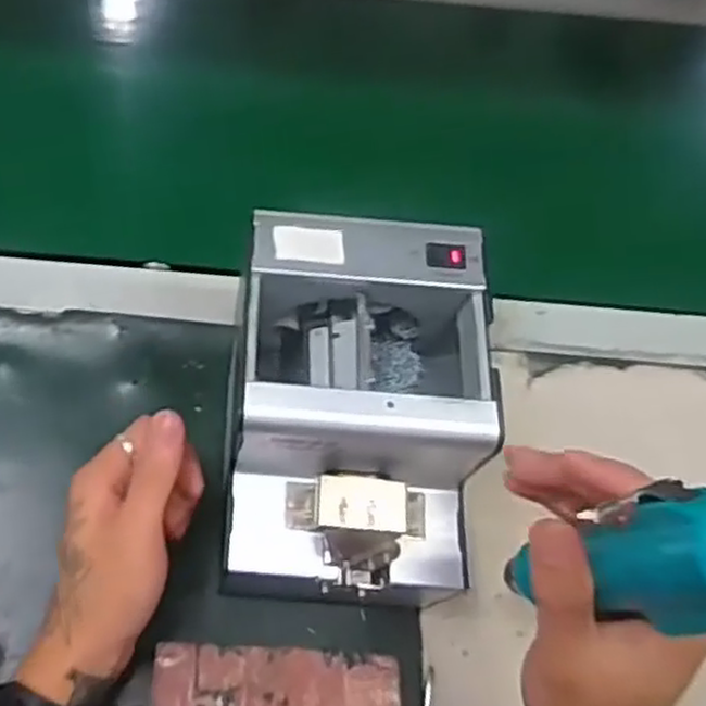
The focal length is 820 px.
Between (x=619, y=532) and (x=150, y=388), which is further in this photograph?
(x=150, y=388)

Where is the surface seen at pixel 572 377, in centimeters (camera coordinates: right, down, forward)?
(14.2, 1.5, 57.9)

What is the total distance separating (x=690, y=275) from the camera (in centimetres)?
136.0

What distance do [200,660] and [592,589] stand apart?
0.204 metres

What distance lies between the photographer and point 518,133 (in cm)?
138.1

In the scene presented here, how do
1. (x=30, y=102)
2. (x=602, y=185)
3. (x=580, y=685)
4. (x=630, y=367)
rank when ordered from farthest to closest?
(x=602, y=185)
(x=30, y=102)
(x=630, y=367)
(x=580, y=685)

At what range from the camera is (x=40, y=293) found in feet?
1.749

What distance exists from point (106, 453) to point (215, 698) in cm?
13.8

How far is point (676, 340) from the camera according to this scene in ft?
2.018

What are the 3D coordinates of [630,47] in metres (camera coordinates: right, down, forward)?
(0.393, -0.446, 1.250)

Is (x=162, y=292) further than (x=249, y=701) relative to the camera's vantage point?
Yes

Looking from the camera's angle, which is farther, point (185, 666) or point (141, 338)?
point (141, 338)

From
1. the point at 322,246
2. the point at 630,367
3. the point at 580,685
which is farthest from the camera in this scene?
the point at 630,367

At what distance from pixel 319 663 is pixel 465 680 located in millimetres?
97

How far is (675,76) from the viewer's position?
1265 millimetres

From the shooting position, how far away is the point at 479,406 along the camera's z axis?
0.403m

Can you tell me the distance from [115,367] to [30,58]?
45.3 centimetres

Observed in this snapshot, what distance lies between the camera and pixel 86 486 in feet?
1.360

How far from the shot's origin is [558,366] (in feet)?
1.902

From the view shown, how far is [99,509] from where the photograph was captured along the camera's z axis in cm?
40.1

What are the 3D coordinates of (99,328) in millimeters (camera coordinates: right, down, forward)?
(-171, -17, 529)

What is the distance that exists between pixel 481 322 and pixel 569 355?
17.5 centimetres

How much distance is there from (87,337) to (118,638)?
0.679 ft
